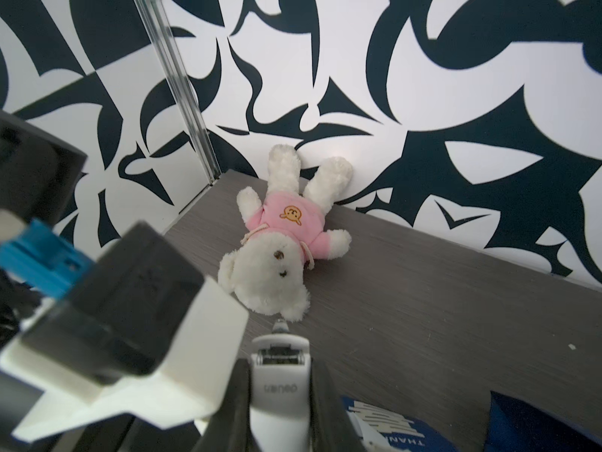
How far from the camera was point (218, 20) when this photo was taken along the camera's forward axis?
17.46 inches

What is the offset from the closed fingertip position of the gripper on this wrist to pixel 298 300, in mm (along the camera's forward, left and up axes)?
(307, 1, -60)

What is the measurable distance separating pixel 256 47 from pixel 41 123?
1.225 feet

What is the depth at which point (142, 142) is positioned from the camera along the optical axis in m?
0.54

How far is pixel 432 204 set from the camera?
1.567 feet

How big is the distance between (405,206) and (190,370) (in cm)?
50.8

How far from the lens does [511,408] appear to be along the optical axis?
28.5 cm

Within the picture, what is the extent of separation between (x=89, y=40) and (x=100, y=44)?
0.02m

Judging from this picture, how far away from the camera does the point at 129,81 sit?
483mm

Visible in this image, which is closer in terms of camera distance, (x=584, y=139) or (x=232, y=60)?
(x=584, y=139)

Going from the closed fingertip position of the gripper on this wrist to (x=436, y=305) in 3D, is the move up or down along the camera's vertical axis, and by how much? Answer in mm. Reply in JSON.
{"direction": "down", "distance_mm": 67}

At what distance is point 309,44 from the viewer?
402mm

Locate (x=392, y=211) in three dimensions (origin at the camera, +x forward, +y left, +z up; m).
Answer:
(0.532, -0.185, 0.027)

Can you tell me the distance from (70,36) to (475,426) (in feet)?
2.56

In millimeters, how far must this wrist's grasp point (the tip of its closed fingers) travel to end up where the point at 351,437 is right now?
42

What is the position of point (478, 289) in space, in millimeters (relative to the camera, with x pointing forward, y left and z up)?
(424, -285, -97)

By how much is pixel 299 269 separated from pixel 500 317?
0.31m

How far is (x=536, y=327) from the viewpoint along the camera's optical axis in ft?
1.25

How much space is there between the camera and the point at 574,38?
28.1cm

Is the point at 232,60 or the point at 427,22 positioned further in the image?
the point at 232,60

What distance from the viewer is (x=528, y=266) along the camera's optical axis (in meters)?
0.46

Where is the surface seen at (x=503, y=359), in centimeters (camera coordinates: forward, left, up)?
(36.1, -27.7, -17.1)

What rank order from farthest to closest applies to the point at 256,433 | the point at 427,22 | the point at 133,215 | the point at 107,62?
the point at 133,215 → the point at 107,62 → the point at 427,22 → the point at 256,433

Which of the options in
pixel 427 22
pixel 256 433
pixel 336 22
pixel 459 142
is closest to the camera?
pixel 256 433

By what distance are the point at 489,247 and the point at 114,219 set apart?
75.3 centimetres

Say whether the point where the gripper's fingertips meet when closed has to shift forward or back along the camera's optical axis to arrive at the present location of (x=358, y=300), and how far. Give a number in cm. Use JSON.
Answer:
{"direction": "forward", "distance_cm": 33.5}

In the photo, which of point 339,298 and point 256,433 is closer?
point 256,433
